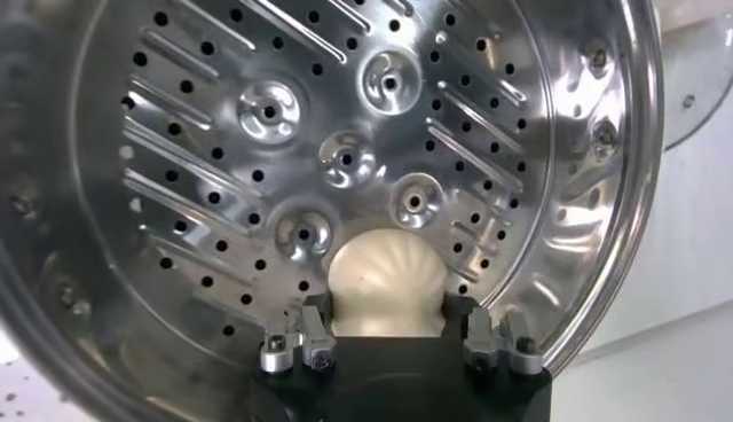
In this picture, how far from the camera is pixel <444, 370>?
Around 14.4 centimetres.

Need depth of pixel <272, 142> from the camera.
It's about 21.1 centimetres away.

Looking at this photo, is pixel <614, 54> or pixel <300, 404> farther from where the picture was taken?
Looks like pixel <614, 54>.

